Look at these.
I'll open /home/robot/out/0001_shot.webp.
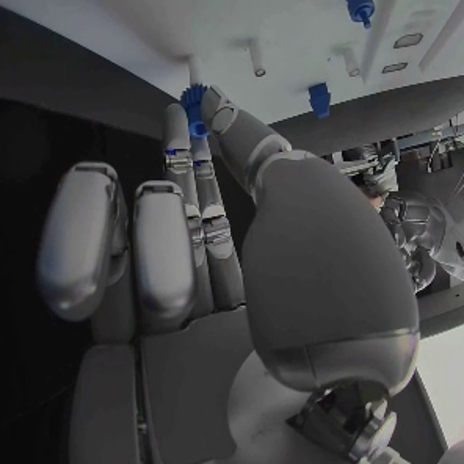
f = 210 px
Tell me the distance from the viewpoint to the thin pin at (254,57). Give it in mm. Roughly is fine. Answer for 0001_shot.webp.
110 millimetres
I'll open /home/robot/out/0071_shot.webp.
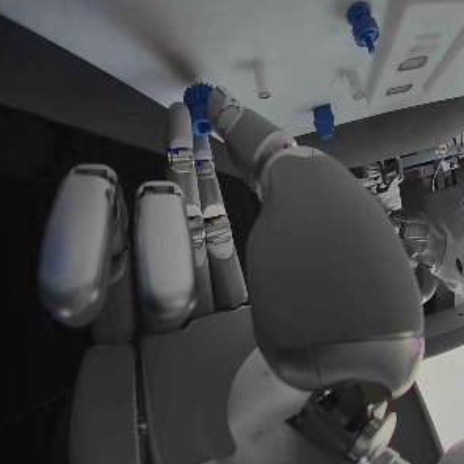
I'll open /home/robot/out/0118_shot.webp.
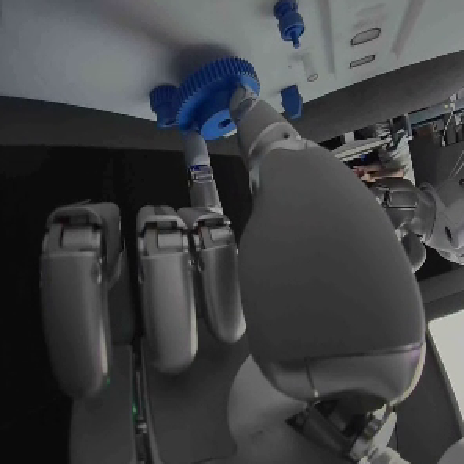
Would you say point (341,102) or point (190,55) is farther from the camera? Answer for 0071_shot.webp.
point (341,102)
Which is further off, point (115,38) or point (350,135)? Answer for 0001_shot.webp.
point (350,135)
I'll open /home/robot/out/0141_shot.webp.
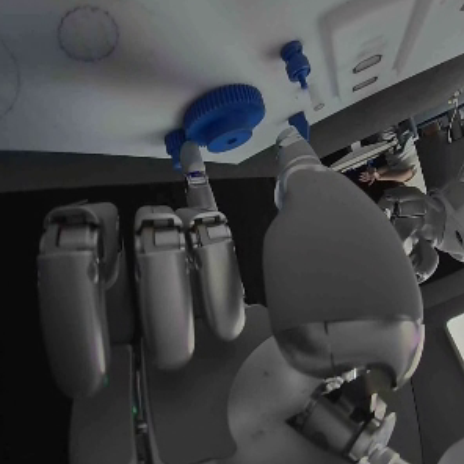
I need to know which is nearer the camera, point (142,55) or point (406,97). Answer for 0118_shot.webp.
point (142,55)
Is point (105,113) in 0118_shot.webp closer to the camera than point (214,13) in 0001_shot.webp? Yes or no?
no
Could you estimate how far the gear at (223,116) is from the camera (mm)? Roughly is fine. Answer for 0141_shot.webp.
128 millimetres
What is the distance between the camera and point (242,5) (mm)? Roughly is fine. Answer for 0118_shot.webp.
80 millimetres
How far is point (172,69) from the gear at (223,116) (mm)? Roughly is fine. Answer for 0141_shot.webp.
45 millimetres
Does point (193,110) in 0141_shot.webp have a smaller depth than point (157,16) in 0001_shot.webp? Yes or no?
no
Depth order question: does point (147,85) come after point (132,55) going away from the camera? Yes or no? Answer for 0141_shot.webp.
yes
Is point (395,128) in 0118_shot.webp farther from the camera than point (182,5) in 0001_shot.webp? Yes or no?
yes
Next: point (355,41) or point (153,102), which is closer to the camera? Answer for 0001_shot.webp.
point (355,41)
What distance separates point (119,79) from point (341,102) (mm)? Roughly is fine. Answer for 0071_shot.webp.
193 millimetres
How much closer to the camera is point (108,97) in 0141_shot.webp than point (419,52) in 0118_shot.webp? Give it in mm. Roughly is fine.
38 millimetres
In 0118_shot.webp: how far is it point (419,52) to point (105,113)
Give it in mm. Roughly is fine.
313 millimetres
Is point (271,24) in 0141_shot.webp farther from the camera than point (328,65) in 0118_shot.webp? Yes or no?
no
